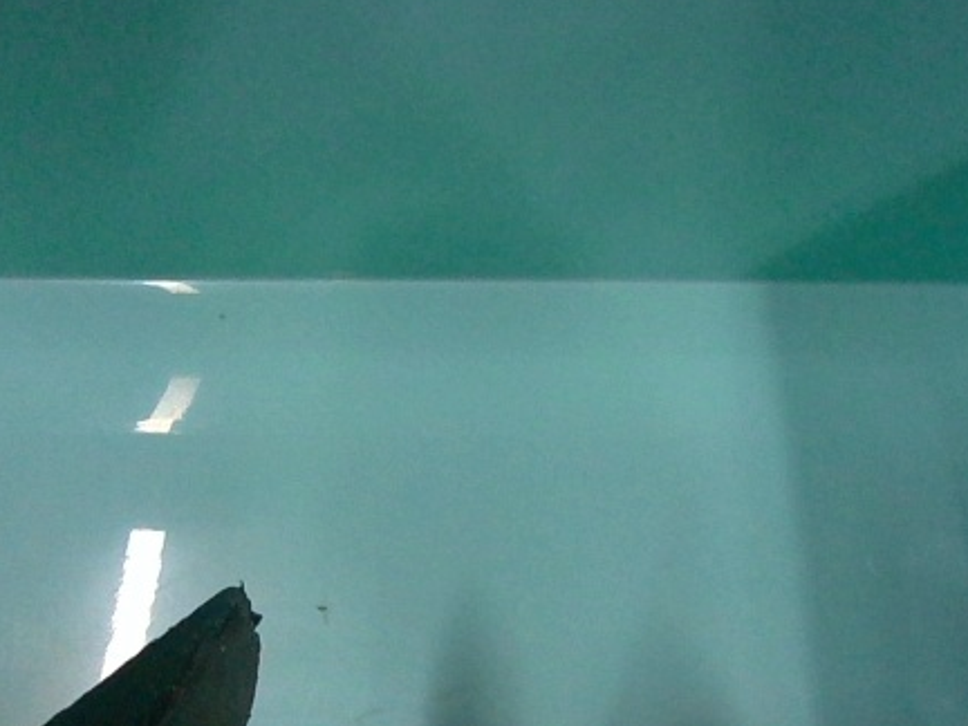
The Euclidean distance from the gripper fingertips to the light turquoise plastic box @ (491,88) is 7.3 cm.
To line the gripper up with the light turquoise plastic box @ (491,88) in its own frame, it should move 1.7 cm to the left and 4.9 cm up.
